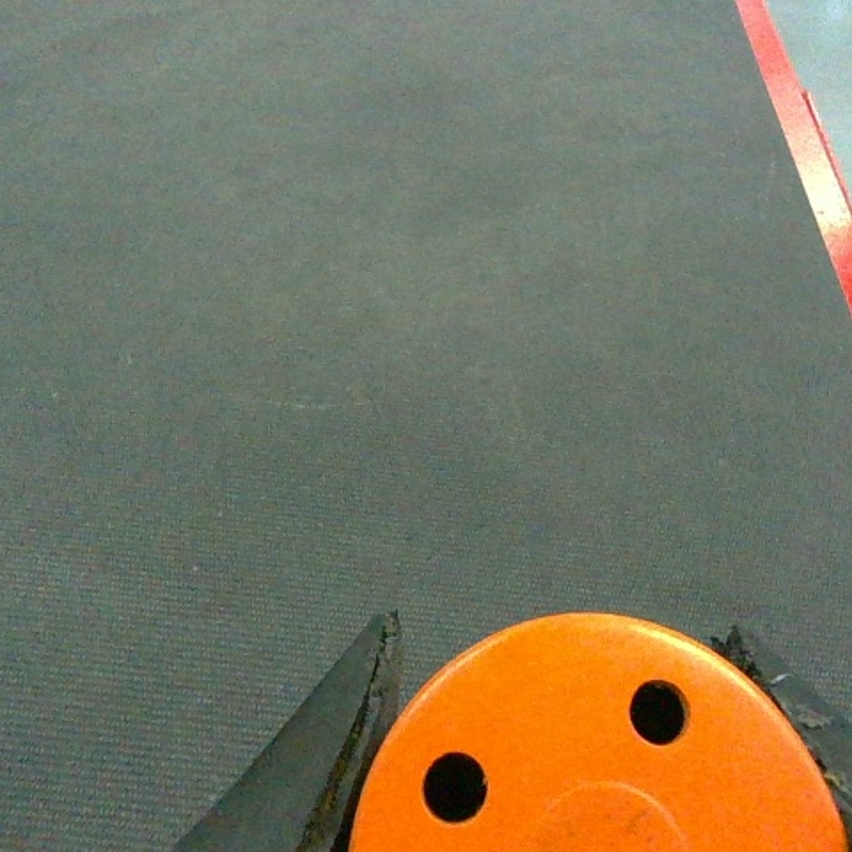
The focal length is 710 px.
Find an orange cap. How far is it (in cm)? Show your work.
Position in the image: (579, 732)
Opposite edges: (391, 733), (794, 733)
Apparent span = 794 − 391 = 403 px
Actual span ≈ 4.0 cm
Distance = focal length × actual span / apparent span = 710 × 4.0 / 403 = 7.0 cm
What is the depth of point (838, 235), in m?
0.44
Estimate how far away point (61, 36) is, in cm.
55.9
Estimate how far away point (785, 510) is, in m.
0.30
